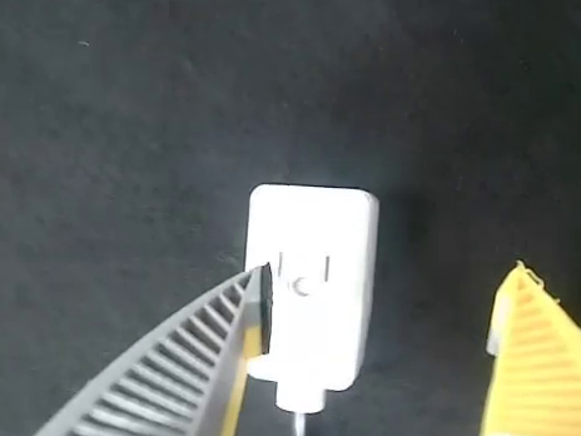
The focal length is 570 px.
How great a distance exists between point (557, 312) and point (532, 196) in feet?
0.14

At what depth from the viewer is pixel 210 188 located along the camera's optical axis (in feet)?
0.56

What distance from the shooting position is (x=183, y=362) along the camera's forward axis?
96 millimetres

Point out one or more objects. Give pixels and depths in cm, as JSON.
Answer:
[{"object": "white outlet socket", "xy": [309, 282], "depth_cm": 13.5}]

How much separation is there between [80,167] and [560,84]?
0.467ft

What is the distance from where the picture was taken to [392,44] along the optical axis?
6.11 inches

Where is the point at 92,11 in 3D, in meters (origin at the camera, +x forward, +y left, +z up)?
(0.183, 0.064, 0.066)

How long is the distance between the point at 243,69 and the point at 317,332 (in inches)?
3.17

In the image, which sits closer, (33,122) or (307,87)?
(307,87)

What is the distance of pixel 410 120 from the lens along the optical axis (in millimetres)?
154

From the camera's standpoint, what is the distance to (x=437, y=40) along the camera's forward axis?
5.98 inches

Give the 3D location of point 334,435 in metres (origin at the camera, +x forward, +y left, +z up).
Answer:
(0.159, -0.012, -0.059)

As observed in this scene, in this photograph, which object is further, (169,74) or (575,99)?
(169,74)

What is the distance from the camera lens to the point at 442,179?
0.15m

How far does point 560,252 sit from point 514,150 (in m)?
0.03

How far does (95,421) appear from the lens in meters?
0.08

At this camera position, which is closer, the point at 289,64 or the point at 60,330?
the point at 289,64

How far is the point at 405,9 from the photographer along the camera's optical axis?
0.15 meters
